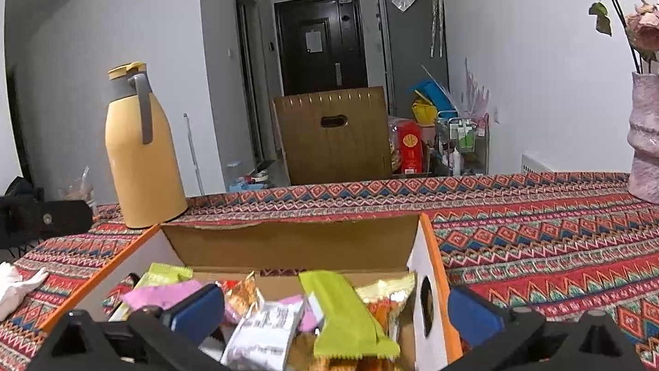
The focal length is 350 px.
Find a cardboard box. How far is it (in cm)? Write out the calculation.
Pixel: (334, 134)
Opposite edges: (281, 141), (387, 132)
Apparent size = √((387 − 281)² + (141 − 132)²) = 106 px
Actual size ≈ 37.3 cm
Depth = focal length × actual size / apparent size = 350 × 37.3 / 106 = 123.2 cm
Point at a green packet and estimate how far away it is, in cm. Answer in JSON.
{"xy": [352, 333], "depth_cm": 22.3}
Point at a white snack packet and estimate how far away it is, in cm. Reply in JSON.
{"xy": [262, 337], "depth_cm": 22.1}
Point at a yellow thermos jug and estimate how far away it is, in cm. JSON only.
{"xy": [139, 145], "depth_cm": 53.9}
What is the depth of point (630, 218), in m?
0.41
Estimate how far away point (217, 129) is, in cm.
274.0
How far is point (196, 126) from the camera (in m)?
2.68
